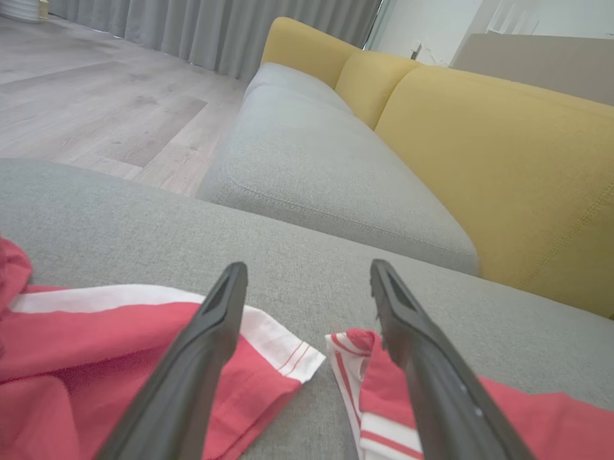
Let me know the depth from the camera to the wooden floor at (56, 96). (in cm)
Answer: 133.3 cm
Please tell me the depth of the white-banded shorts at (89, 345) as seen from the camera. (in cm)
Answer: 13.2 cm
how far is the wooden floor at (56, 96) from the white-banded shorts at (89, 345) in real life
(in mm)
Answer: 1680 mm
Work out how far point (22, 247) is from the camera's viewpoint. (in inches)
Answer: 8.0 in
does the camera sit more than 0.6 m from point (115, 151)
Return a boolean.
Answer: true
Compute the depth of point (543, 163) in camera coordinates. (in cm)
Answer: 60.6 cm
